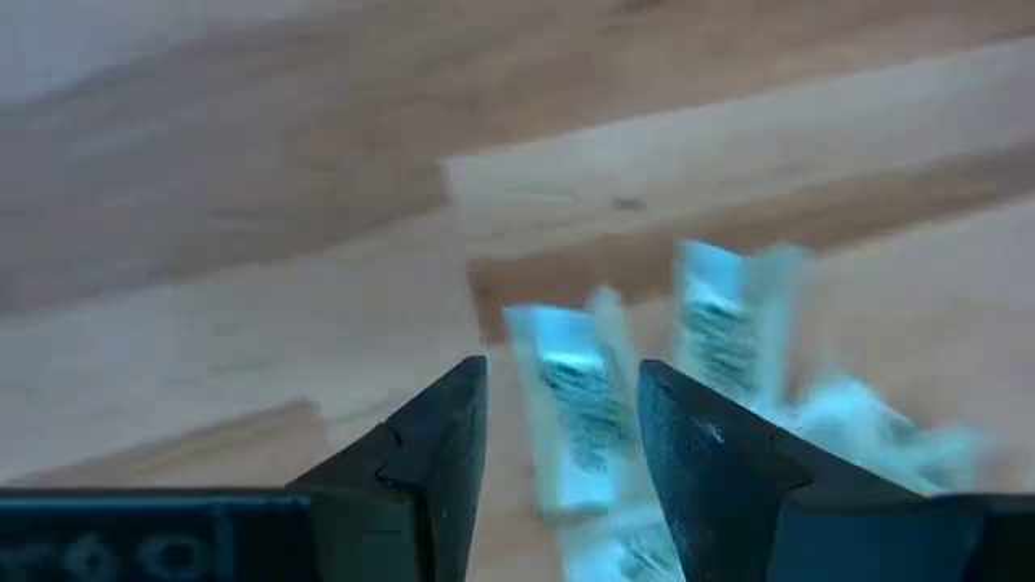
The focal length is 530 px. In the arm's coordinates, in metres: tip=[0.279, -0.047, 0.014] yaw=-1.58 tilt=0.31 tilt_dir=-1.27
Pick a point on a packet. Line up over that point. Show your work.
Packet: at (735, 293)
Spot straight below the gripper: (541, 356)
Error right in the picture ≈ 0.051 m
Error up in the picture ≈ 0.012 m
Picture right, in the arm's axes = (cos(yaw), sin(yaw)) = (cos(-1.58), sin(-1.58)) = (-0.009, -1.000)
Picture up, in the arm's axes = (-sin(yaw), cos(yaw)) = (1.000, -0.009)
Move = error right × picture right + error up × picture up = 0.051 × (-0.009, -1.000) + 0.012 × (1.000, -0.009) = (0.012, -0.051) m
New position = tip + move = (0.279, -0.047) + (0.012, -0.051) = (0.291, -0.098) m
Length of the move = √(0.012² + (-0.051)²) = 0.052 m
Already lined up (within 0.02 m)? 0.052 ≥ 0.02, so no
